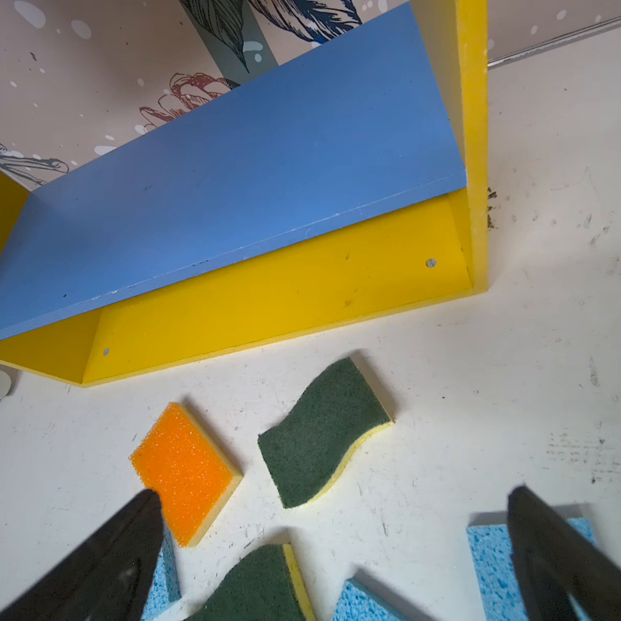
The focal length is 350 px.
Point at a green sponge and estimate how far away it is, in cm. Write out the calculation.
Position in the image: (337, 415)
Edge pixels: (274, 482), (368, 385)
Size in pixels = √((368 − 274)² + (482 − 385)²) = 135 px
Actual size ≈ 11.0 cm
Distance = focal length × actual size ÷ size in pixels = 350 × 11.0 ÷ 135 = 28.5 cm
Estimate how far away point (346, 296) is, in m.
0.357
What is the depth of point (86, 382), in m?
0.452
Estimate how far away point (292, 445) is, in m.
0.300
